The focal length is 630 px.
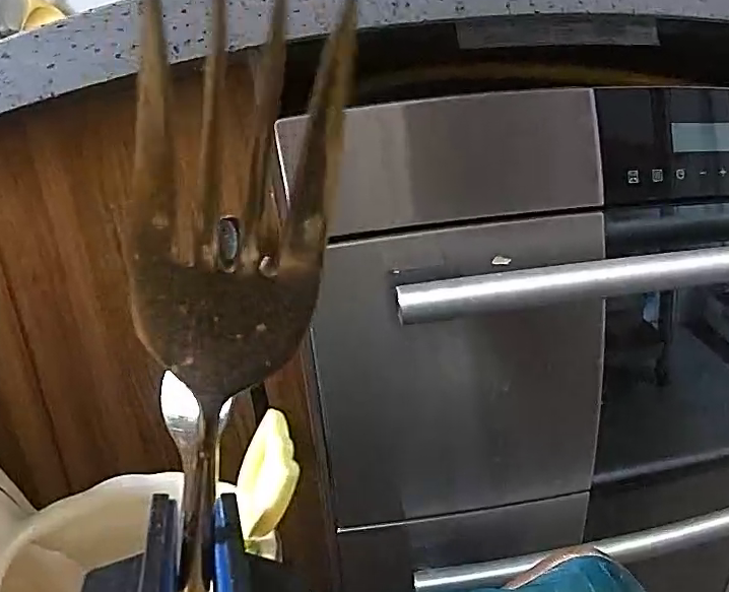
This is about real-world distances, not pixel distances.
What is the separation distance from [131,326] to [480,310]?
21.3 cm

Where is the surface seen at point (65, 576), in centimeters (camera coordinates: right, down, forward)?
(-8.1, 7.9, 14.7)

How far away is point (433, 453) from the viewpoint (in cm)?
42.3

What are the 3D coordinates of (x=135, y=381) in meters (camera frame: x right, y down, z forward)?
(-0.148, 0.055, 0.385)

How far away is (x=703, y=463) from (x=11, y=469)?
553 mm

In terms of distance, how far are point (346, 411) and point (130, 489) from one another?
24.9cm

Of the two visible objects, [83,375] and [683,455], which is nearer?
[83,375]

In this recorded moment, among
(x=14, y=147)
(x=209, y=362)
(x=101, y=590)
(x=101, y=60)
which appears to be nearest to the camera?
(x=101, y=590)

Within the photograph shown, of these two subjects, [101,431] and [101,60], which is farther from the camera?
[101,431]

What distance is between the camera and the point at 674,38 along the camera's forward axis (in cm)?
45.2

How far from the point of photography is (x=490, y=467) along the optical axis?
43.2 cm

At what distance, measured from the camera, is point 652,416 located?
43.3cm

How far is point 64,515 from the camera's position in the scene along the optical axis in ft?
0.505

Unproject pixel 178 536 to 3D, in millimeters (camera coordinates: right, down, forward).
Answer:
(-32, 42, 101)

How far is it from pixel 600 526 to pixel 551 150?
29.7cm

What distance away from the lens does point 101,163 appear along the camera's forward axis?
0.341 m

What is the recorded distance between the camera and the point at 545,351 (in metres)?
0.405

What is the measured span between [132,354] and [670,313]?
0.370 meters

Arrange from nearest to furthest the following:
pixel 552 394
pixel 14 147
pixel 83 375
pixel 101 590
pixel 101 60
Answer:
pixel 101 590
pixel 101 60
pixel 14 147
pixel 83 375
pixel 552 394

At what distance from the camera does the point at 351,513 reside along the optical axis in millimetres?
434

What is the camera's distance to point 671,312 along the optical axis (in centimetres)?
40.7

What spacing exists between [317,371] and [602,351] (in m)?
0.198

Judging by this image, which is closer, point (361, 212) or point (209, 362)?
point (209, 362)
